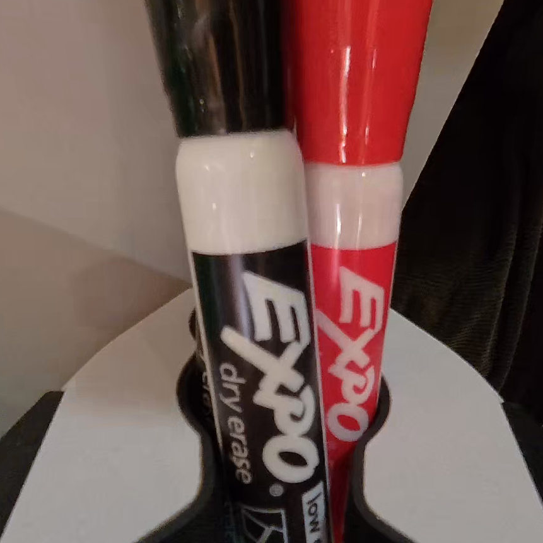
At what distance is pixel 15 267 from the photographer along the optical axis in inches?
6.32

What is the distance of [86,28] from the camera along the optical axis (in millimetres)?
152

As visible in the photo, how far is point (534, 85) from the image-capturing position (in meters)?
0.261

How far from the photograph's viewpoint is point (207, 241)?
0.069 metres

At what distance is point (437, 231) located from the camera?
268 mm

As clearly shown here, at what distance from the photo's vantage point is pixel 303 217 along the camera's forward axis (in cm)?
7.1

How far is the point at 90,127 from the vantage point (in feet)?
0.514

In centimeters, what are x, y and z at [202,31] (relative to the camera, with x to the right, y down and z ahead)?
(-0.8, -2.6, 6.2)

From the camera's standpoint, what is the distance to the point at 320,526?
0.082 meters

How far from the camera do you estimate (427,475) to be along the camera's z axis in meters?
0.073
